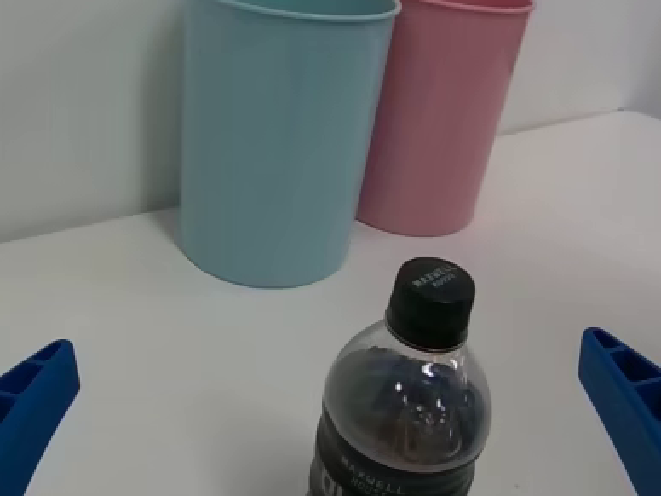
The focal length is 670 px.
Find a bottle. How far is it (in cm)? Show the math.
Location: (394, 461)
Opposite edges: (315, 436), (474, 465)
Size in the image = sqrt((474 - 315)^2 + (465 - 436)^2) = 162 px
True size: about 6.6 cm
Distance = focal length * true size / size in the image = 670 * 6.6 / 162 = 27.3 cm
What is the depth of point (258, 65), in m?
0.451
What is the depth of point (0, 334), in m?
0.449
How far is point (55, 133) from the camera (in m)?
0.535
